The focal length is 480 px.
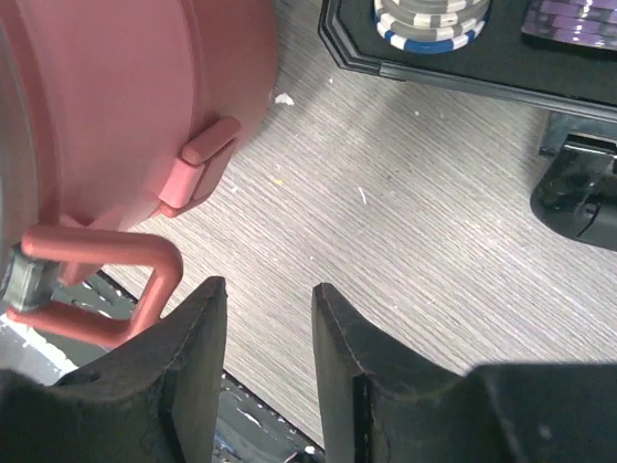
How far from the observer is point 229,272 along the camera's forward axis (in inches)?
12.21

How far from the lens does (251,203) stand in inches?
11.16

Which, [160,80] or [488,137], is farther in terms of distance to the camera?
[488,137]

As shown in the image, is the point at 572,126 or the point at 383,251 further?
the point at 383,251

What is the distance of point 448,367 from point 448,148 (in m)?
0.13

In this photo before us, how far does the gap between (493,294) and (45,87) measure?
0.23 metres

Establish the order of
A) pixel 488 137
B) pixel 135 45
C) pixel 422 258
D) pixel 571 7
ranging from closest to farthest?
pixel 135 45 → pixel 571 7 → pixel 488 137 → pixel 422 258

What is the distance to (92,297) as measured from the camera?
363 mm

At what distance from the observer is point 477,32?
0.17m

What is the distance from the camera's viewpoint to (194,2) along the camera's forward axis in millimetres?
149

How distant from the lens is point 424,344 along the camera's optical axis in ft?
0.94

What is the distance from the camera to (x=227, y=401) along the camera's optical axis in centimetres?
36.3

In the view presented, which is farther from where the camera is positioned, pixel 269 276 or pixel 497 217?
pixel 269 276

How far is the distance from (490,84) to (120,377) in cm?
15.4

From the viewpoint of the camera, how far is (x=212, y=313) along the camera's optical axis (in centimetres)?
11.4

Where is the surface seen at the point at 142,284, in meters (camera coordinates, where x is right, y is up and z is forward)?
(-0.121, -0.039, 0.340)

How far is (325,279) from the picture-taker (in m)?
0.29

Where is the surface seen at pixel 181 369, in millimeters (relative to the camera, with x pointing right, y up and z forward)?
(-21, -23, 77)

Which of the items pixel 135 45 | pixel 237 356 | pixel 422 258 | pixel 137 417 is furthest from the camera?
pixel 237 356

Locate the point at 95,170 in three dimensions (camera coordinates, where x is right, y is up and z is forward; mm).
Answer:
(-54, 15, 118)

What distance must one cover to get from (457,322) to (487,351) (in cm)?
2.5

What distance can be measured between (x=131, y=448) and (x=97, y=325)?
0.08m

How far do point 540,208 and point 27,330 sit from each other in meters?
0.41
